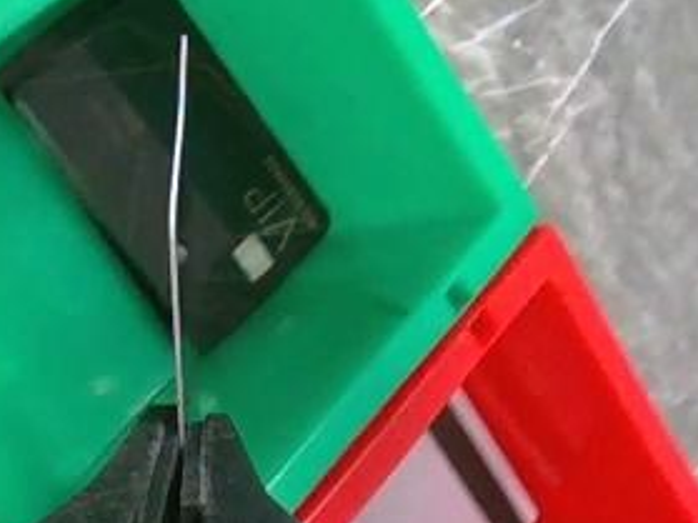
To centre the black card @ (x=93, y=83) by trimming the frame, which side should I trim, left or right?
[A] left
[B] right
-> B
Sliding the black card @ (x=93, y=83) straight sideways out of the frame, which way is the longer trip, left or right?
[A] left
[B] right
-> B
